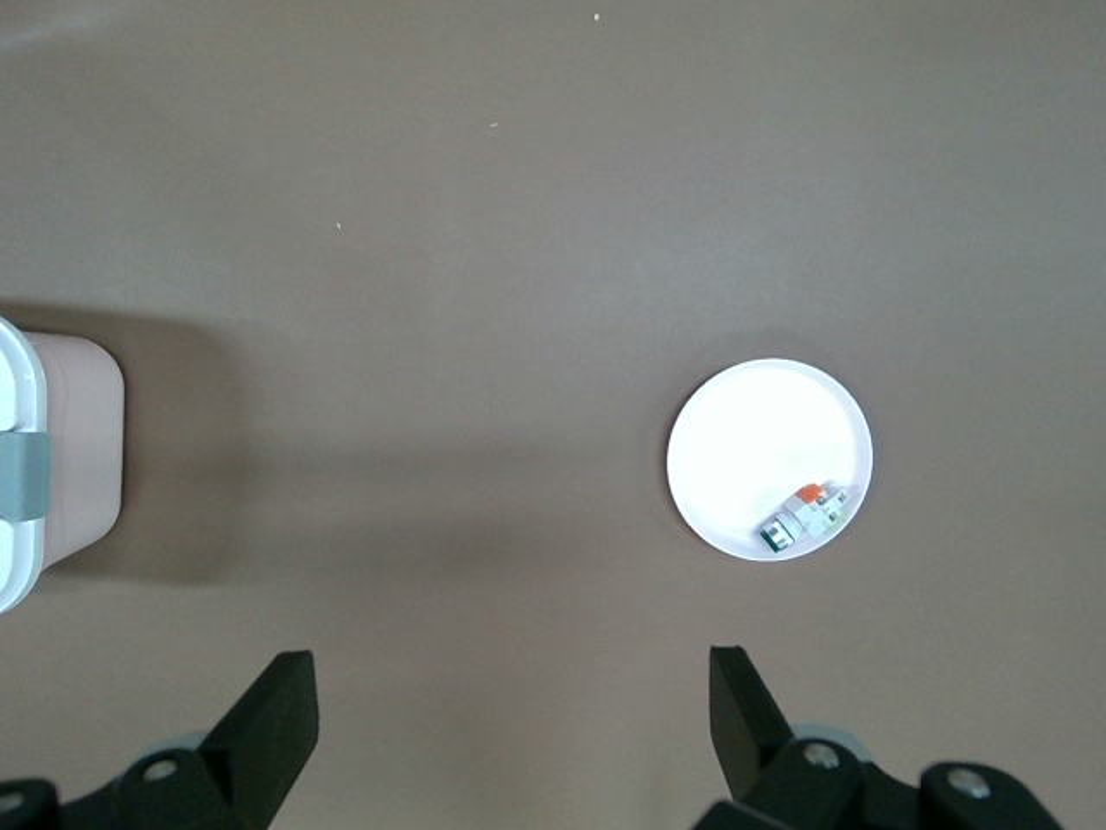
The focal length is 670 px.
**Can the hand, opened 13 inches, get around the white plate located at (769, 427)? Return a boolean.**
True

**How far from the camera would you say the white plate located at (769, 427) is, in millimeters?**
Depth: 612 millimeters.

